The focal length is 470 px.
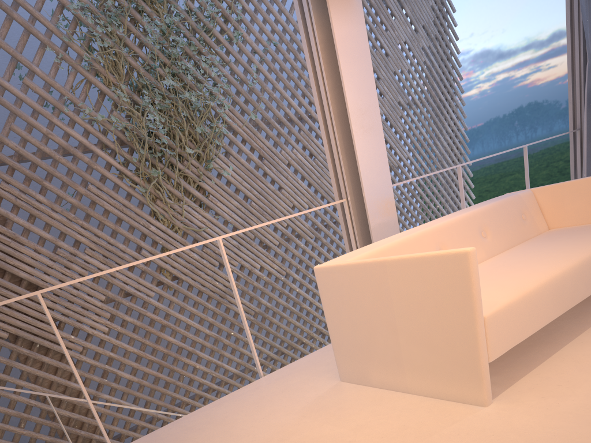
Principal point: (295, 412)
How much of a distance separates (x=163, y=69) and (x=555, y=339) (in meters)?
2.72

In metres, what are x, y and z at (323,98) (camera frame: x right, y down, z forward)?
(0.10, -1.10, 1.66)

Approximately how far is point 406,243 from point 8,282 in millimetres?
2003

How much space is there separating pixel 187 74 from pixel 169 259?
3.71 ft

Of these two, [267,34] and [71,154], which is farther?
[267,34]

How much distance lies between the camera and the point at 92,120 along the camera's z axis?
2561mm

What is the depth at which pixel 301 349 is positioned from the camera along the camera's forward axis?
3721mm

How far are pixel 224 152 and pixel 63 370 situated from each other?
1745mm

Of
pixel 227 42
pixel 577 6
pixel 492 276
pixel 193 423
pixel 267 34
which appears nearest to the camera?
pixel 492 276

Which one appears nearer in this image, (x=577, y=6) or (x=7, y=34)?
(x=577, y=6)

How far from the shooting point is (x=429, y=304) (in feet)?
3.49

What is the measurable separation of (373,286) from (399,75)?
3.99 metres

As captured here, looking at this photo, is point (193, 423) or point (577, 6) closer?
point (193, 423)

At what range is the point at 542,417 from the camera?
0.97 m

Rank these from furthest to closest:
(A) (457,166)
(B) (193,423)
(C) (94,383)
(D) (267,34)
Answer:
(C) (94,383) > (D) (267,34) > (A) (457,166) > (B) (193,423)

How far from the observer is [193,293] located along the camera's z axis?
4522 mm

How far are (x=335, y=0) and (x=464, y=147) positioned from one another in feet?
13.4

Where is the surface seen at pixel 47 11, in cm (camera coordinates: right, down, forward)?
(-182, -294, 348)

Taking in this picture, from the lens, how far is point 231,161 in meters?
3.11

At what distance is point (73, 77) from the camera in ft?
8.13

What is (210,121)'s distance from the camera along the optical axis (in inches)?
118

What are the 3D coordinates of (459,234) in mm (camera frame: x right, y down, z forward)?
(505, -549, 1464)

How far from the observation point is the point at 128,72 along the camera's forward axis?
262cm
